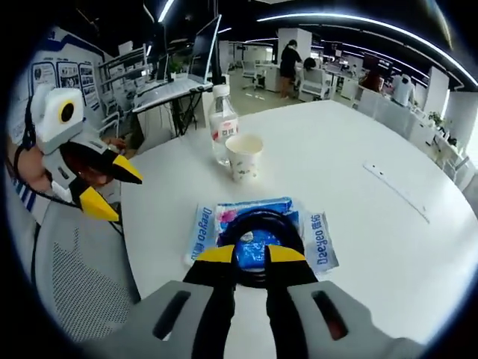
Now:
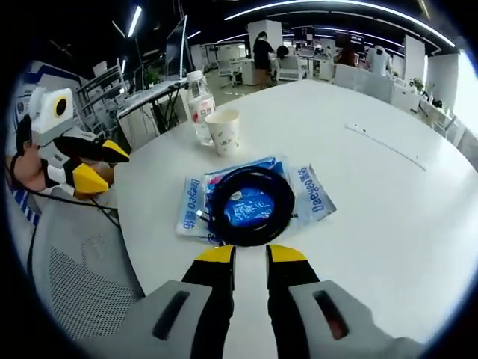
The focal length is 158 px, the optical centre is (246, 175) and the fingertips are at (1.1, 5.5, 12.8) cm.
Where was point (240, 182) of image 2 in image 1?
[253, 223]
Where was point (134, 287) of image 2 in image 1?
[132, 294]
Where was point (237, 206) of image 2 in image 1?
[247, 246]
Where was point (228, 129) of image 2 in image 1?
[249, 160]
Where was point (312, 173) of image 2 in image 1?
[324, 223]
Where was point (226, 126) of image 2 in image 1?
[247, 157]
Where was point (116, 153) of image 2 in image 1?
[128, 173]
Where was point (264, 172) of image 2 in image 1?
[278, 217]
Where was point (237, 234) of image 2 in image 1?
[244, 276]
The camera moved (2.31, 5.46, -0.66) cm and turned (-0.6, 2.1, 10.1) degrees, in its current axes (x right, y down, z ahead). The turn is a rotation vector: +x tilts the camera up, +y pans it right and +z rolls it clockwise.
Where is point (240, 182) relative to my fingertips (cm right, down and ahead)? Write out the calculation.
In image 1: (253, 223)
Lens distortion: small
Without the rotation = (253, 223) rotated by (0.6, -2.1, -10.1) degrees = (255, 220)
Parallax in y = 220 - 182 = 38 px
Pixels from centre = 220 - 175 = 45 px
Depth = (focal length · move down - pixels from centre · move ahead) / parallax = (158 · 5.46 - 45 · (-0.66)) / 38 = (862.68 - (-29.7)) / 38 = 892.38 / 38 = 23.5 cm
Right of the camera = (x - centre x) · depth / focal length = (240 - 246) · 23.5 / 158 = -0.9 cm
Down from the camera = (y - centre y) · depth / focal length = (182 - 175) · 23.5 / 158 = 1.0 cm
Offset = (right, down, depth) - fingertips = (-0.9, 1.0, 23.5) - (1.1, 5.5, 12.8) = (-2.0, -4.5, 10.7) cm
Would closing now pinch that exact spot? no
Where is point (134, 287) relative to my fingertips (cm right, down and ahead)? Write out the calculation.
In image 1: (132, 294)
Lens distortion: too large to triangulate
Depth ≈ 14.2 cm
Right of the camera ≈ -16.6 cm
Down from the camera ≈ 16.6 cm
Offset = (right, down, depth) - fingertips = (-16.6, 16.6, 14.2) - (1.1, 5.5, 12.8) = (-17.7, 11.1, 1.4) cm
Would closing now pinch that exact spot? no
